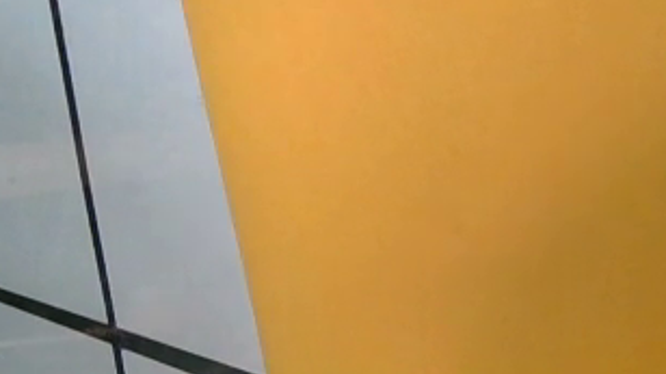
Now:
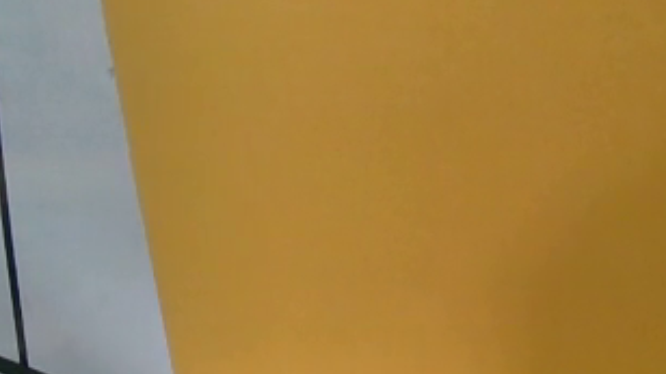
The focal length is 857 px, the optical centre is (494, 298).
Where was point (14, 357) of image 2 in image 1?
[105, 322]
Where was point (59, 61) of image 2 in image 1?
out of view
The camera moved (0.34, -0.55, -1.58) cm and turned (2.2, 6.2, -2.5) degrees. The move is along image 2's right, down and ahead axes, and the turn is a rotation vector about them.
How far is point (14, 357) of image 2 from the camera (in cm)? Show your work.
Same point in image 1: (105, 322)
Lens distortion: small
Corrected for the turn = (105, 322) rotated by (-2.2, -6.2, 2.5) degrees = (-15, 337)
Shift in x = -15 - 14 = -29 px
Pixels from centre = -15 - 494 = -509 px
Depth = (focal length × move right - pixels from centre × move ahead) / shift = (857 × 0.34 - (-509) × (-1.58)) / (-29) = (291.38 - 804.22) / (-29) = -512.84 / (-29) = 17.7 cm
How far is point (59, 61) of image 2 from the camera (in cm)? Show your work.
Same point in image 1: out of view, so can't triangulate
Depth ≈ 14.2 cm
